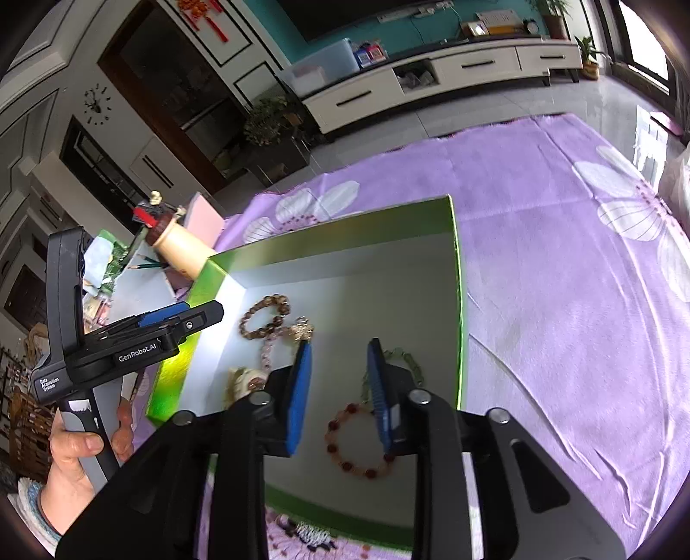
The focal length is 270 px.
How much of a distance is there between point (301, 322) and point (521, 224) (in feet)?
0.74

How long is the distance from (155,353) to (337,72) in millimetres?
1724

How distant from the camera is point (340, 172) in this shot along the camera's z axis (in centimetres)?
40.9

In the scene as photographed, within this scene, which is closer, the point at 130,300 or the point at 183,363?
the point at 183,363

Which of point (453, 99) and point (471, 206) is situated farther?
point (453, 99)

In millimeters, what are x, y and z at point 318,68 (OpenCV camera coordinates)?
(-138, -1274, 1220)

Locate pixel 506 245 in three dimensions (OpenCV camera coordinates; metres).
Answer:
(0.145, -0.031, 0.199)

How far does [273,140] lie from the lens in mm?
1620

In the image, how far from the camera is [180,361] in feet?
0.79

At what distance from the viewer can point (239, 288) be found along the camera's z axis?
1.089 feet

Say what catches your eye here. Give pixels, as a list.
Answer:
- red-and-peach bead bracelet (360, 440)

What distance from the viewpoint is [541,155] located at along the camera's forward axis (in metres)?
0.23

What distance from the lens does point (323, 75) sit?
49.90 inches

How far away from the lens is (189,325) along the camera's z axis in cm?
17.1

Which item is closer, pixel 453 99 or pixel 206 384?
pixel 206 384

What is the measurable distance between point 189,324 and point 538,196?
33.6 cm

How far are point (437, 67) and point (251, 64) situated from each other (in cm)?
127.5

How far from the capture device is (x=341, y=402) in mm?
192
